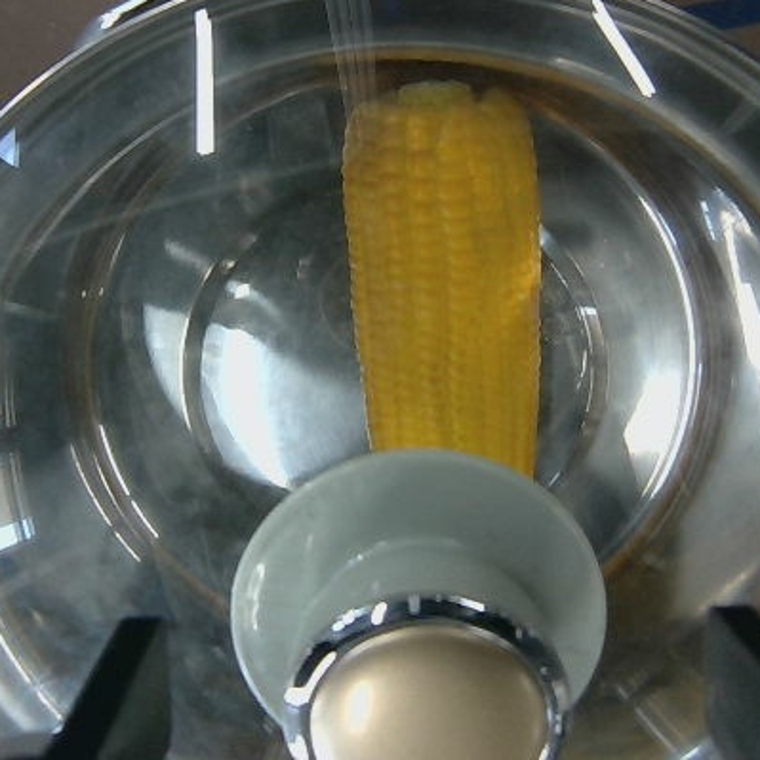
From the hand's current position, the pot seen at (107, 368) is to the left.
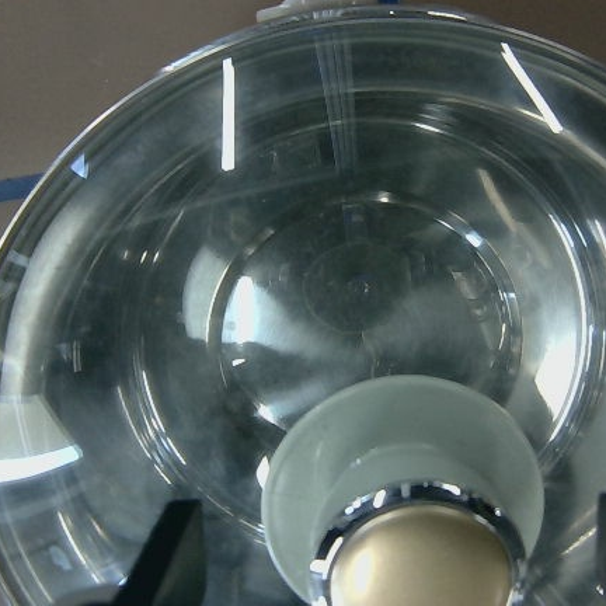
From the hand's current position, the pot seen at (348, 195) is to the left.
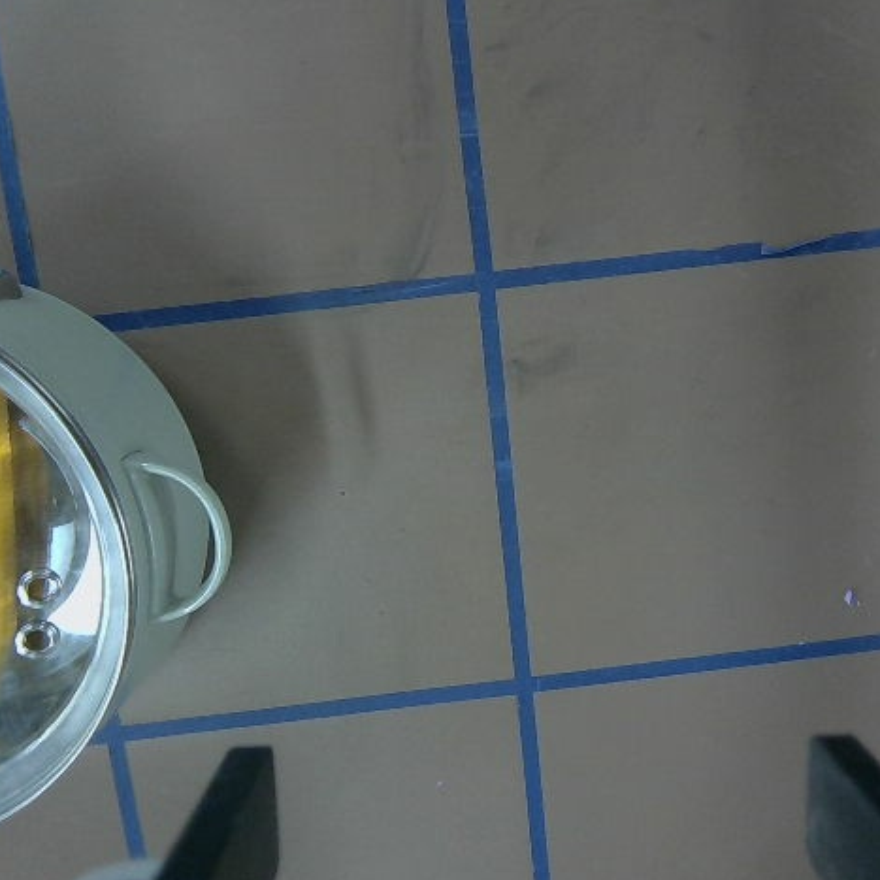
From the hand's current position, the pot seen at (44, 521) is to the left.
